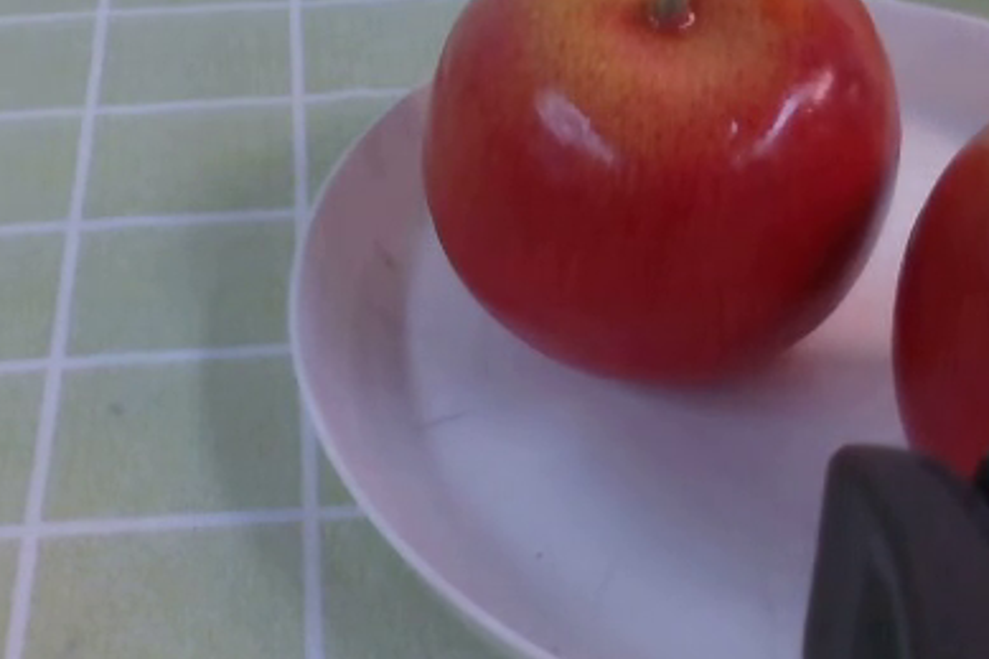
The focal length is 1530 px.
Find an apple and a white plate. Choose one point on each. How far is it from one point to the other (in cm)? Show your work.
Apple: pixel (662, 133), depth ≈ 23.2 cm
White plate: pixel (616, 533), depth ≈ 25.8 cm
Gap in the image plane ≈ 6.5 cm
Depth gap = 25.8 - 23.2 = 2.6 cm
Total distance = √(gap in the image plane² + depth gap²) = √(6.5² + 2.6²) = 7.0 cm
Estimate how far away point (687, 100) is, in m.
0.23
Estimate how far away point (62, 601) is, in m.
0.26
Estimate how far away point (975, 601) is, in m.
0.09
